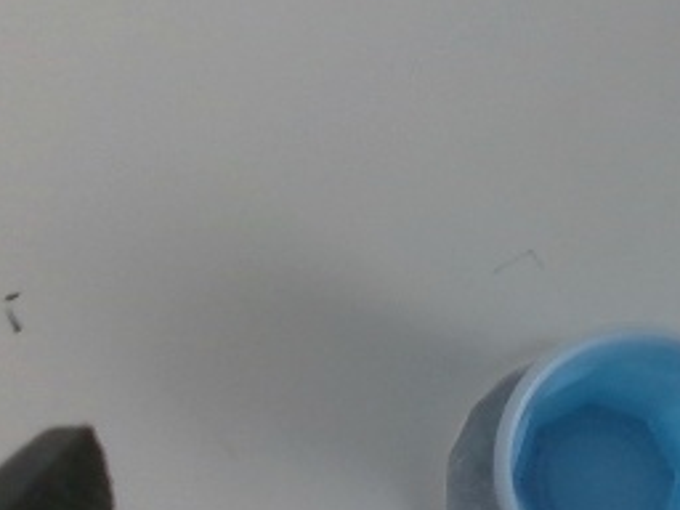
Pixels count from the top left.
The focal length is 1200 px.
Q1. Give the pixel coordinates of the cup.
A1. <644, 484>

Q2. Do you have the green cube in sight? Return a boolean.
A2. False

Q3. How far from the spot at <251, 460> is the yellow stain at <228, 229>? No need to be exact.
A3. No yellow stain in this image.

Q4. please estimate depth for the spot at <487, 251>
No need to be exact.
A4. Around 15 inches.

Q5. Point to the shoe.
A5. Not in this picture.

